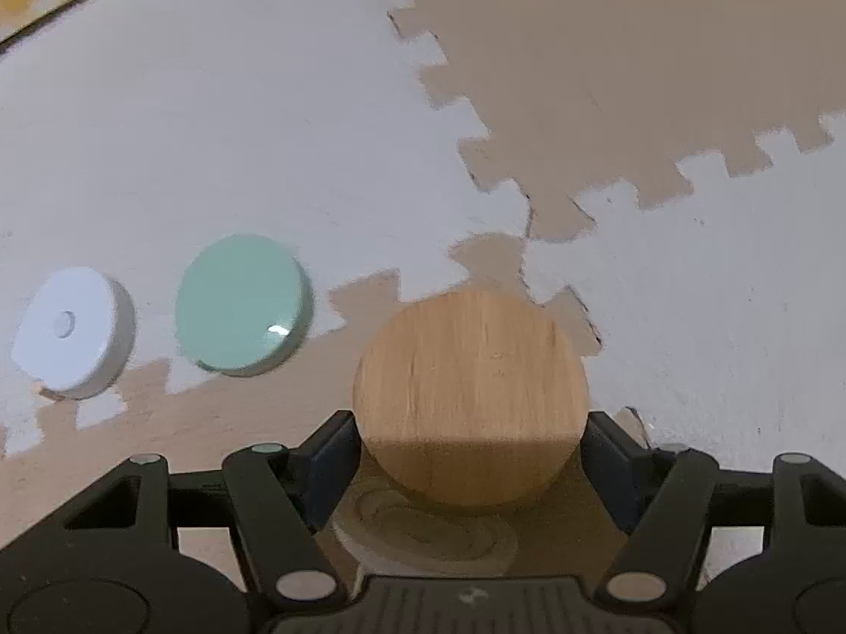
- Moving the mint-green disc toward the round wooden lid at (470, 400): is that a move to the left or to the right in this view?
Options: right | left
- right
- Which direction in the image, down or up, should the round wooden lid be moved toward the mint-green disc?
Options: up | down
- up
- In the robot's view, is the round wooden lid narrower than 10 cm?
Options: Yes | No
- Yes
